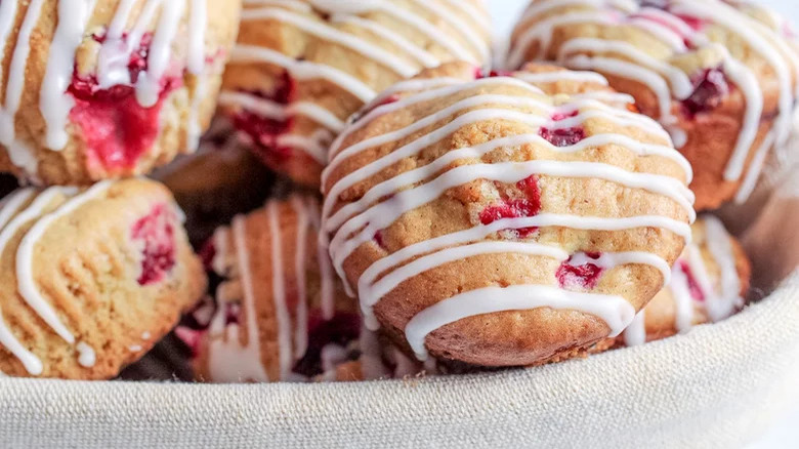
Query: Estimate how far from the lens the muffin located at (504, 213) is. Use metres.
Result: Approx. 0.225 m
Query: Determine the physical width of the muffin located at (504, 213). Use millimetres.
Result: Approx. 73 mm
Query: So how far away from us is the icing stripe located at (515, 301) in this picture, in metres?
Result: Approx. 0.219 m
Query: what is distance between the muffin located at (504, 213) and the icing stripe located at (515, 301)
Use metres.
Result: Approx. 0.018 m
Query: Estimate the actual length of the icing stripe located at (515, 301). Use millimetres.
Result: Approx. 42 mm
